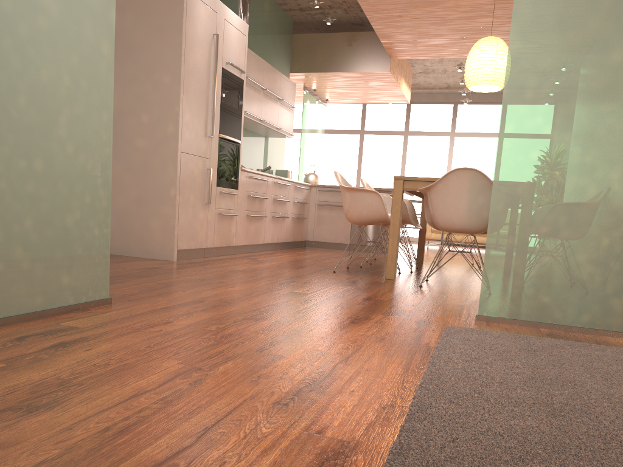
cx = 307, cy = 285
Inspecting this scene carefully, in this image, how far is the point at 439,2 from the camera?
5707 mm

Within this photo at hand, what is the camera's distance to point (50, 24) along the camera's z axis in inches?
77.1

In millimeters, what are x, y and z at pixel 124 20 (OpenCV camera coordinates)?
(-1500, -2175, 4401)

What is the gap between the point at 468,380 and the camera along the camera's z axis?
5.14ft

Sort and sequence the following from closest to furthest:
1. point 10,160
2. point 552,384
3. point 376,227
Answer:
point 552,384
point 10,160
point 376,227

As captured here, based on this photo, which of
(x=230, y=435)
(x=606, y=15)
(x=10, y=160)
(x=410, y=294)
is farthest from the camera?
(x=410, y=294)

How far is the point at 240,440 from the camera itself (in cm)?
110

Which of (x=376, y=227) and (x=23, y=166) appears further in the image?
(x=376, y=227)

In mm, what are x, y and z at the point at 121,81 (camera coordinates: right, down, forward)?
(-1549, -1703, 4469)

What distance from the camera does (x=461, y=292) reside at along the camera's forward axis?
3.76 meters

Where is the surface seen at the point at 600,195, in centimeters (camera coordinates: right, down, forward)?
(135, -42, 247)

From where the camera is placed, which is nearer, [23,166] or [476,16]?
[23,166]

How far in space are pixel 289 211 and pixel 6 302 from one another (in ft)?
17.1

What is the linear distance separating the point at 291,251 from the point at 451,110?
706 cm

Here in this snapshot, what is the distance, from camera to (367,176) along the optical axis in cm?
1253

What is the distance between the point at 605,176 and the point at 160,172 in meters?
3.28

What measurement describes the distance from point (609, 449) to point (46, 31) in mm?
2185

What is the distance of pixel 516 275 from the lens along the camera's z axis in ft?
8.61

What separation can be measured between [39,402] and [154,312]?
112 cm

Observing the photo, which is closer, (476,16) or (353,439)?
(353,439)

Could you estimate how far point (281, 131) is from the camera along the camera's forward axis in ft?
23.8

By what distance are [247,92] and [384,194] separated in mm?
2349

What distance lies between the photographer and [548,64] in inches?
97.9
